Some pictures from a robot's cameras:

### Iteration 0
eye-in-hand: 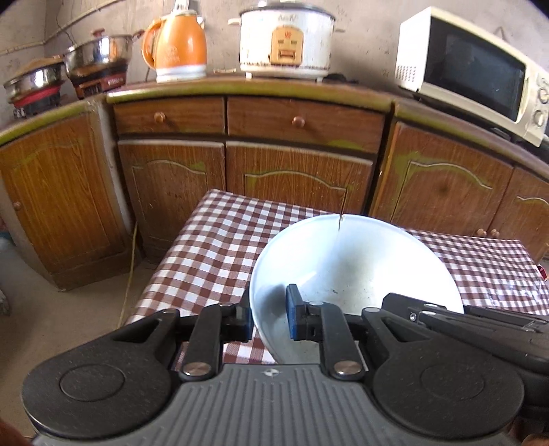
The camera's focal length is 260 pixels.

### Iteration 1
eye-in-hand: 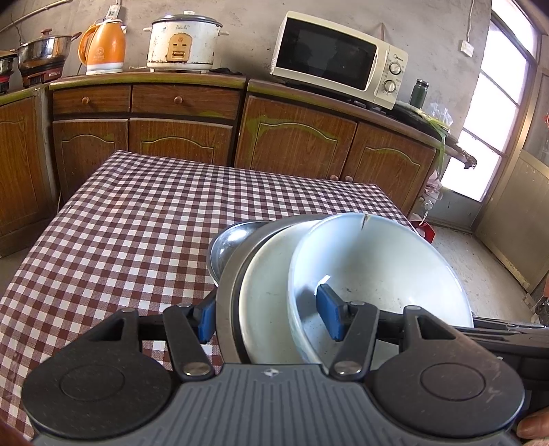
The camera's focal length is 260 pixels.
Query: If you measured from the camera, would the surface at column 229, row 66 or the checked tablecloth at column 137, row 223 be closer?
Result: The checked tablecloth at column 137, row 223 is in front.
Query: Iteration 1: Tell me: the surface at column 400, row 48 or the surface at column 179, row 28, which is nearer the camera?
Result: The closer one is the surface at column 179, row 28.
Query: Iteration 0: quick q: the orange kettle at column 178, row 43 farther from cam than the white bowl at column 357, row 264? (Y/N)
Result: Y.
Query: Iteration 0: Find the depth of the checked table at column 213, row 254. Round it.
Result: Maybe 41 centimetres.
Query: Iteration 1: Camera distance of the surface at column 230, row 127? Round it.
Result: About 76 centimetres.
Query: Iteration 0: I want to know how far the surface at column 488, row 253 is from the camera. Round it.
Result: Close to 45 centimetres.
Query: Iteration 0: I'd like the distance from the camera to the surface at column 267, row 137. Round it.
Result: The surface at column 267, row 137 sits about 56 centimetres away.
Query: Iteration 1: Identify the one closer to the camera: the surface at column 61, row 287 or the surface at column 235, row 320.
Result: The surface at column 235, row 320 is nearer.
